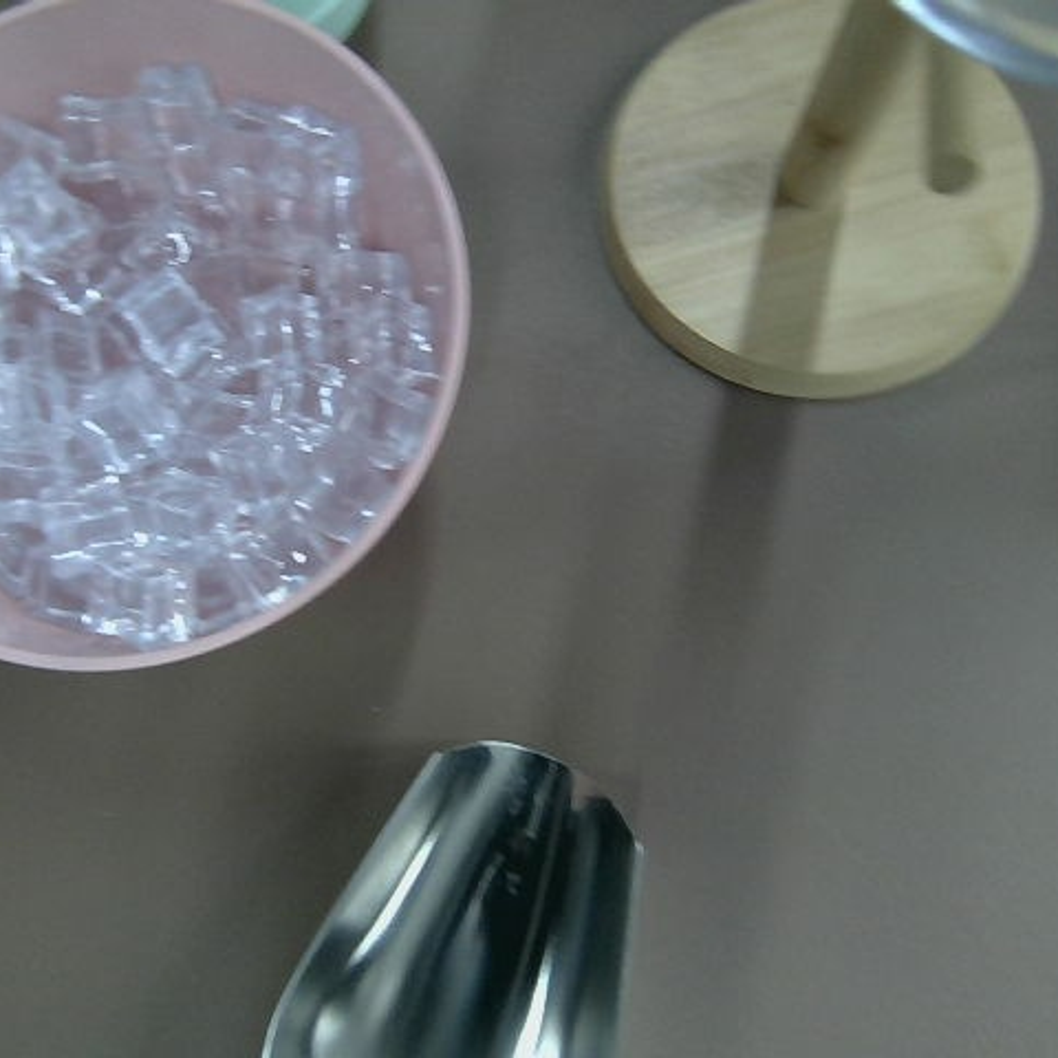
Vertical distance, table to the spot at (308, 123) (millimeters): 60
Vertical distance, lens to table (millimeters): 351
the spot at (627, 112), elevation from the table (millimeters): 17
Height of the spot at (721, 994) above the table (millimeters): 0
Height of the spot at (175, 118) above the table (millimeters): 55
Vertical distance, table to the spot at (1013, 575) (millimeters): 0
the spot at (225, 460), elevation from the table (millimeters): 43
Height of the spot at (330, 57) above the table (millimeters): 75
